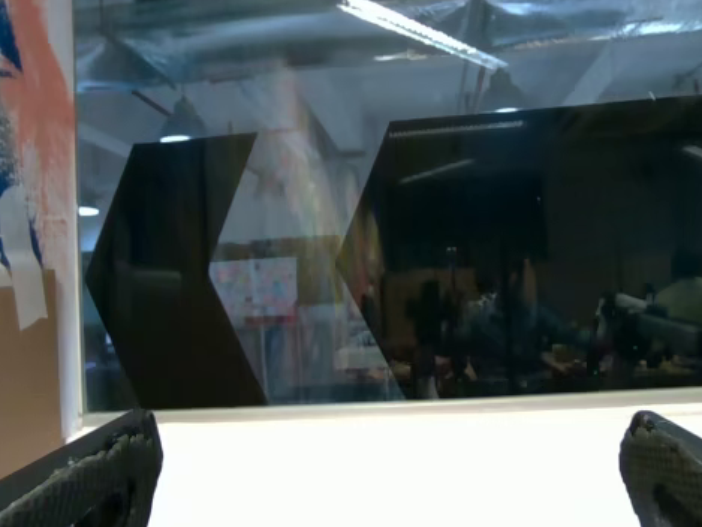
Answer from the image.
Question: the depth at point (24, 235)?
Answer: Somewhere near 699 mm.

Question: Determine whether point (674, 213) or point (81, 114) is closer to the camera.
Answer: point (674, 213)

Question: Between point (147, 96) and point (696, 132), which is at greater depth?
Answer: Point (147, 96), by depth.

